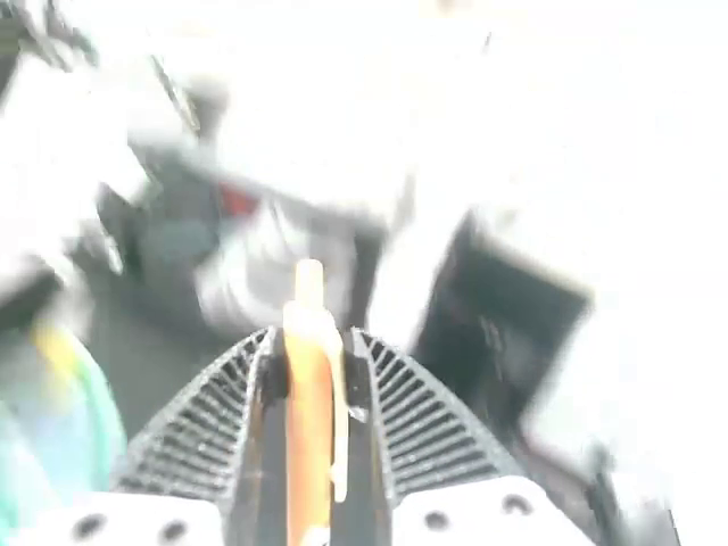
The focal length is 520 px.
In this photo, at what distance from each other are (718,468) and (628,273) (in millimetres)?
530

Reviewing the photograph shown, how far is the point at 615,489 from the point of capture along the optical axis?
1546 mm

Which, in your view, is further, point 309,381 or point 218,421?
point 309,381

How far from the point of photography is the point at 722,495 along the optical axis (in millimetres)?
1039

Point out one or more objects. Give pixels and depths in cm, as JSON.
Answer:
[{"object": "orange pen", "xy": [307, 386], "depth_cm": 12.8}]

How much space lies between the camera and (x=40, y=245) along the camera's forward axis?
0.17m

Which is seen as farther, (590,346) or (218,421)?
(590,346)

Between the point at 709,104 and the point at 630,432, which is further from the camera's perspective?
the point at 630,432

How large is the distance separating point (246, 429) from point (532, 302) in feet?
4.78

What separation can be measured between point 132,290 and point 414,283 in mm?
414

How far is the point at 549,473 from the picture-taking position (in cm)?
169.6

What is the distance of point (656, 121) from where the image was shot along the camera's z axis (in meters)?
1.16

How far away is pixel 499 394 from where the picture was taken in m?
1.62

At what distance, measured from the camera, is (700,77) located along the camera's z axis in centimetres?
107.9

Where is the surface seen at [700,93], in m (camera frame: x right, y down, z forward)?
(0.724, -0.367, 1.093)

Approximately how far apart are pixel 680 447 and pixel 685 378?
18.9 cm

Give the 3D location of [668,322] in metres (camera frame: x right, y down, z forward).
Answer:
(0.841, 0.149, 1.406)

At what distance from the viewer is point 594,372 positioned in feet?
5.24
